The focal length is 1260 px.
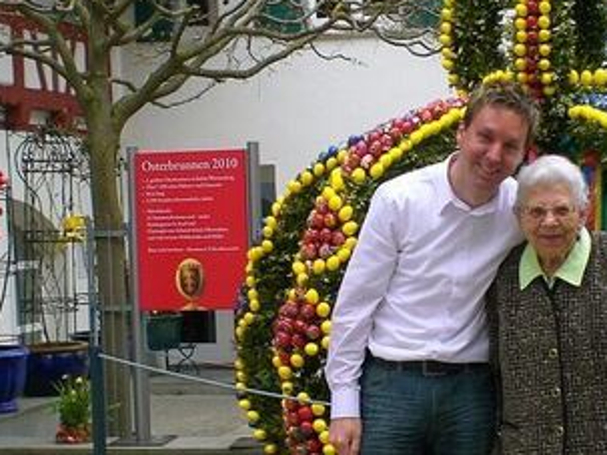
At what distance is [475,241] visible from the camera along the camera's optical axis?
10.6 ft

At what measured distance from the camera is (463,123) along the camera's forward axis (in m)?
3.24

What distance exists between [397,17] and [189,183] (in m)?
5.30

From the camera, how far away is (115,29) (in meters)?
10.3

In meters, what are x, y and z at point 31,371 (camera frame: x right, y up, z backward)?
(-2.37, -1.27, -11.30)

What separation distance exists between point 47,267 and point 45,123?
5.17 feet

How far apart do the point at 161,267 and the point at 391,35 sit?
4.35 m

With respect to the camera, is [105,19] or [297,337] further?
[105,19]

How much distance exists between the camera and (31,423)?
9837 mm

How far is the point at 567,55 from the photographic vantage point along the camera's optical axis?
4.86 meters

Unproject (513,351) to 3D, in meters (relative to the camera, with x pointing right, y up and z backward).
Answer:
(0.52, -0.31, -3.10)

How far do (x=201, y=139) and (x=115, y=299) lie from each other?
7117 millimetres

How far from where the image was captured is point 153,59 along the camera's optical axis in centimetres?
1551

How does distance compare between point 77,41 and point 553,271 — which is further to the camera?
point 77,41

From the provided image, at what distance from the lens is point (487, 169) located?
314 centimetres

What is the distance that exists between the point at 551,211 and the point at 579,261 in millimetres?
175

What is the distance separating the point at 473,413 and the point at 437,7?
10102 millimetres

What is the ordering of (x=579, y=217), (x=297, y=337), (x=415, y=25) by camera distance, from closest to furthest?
(x=579, y=217), (x=297, y=337), (x=415, y=25)

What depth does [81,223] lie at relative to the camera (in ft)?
39.9

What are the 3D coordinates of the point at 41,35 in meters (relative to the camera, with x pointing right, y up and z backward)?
(-2.76, 2.03, -13.71)

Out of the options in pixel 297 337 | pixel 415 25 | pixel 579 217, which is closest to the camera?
pixel 579 217

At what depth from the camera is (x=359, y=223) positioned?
4.80 metres
